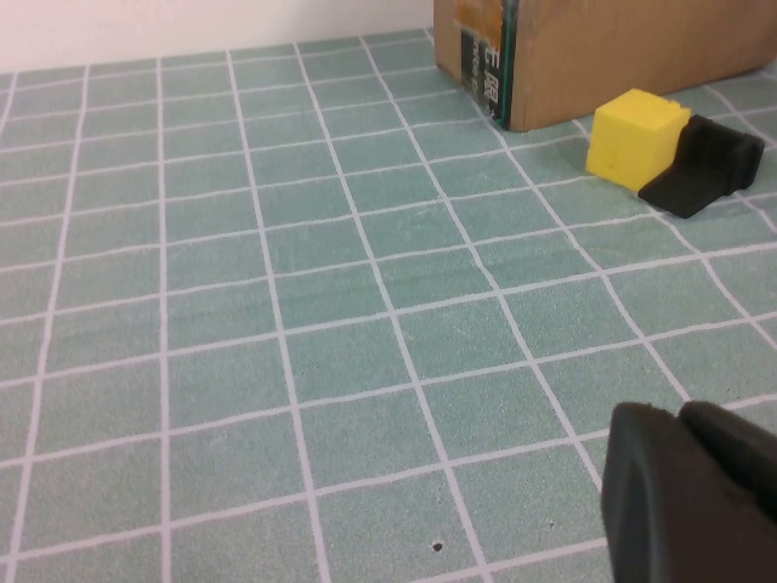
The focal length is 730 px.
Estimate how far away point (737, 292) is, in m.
0.326
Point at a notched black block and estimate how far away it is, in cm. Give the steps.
Position in the image: (716, 164)
Opposite edges: (676, 214), (735, 131)
Apparent span = sqrt((735 - 676)^2 + (214 - 131)^2) = 102 px
True span: about 5.0 cm
Distance from the camera = focal length * true span / apparent span = 730 * 5.0 / 102 = 35.8 cm
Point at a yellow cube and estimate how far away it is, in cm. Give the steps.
Position in the image: (637, 128)
Opposite edges: (616, 182), (650, 94)
Apparent span = sqrt((650 - 616)^2 + (182 - 94)^2) = 94 px
True span: about 4.9 cm
Distance from the camera = focal length * true span / apparent span = 730 * 4.9 / 94 = 38.1 cm
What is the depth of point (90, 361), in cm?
32.0
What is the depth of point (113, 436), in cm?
28.7
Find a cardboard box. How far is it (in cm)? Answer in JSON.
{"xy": [543, 61], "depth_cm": 42.7}
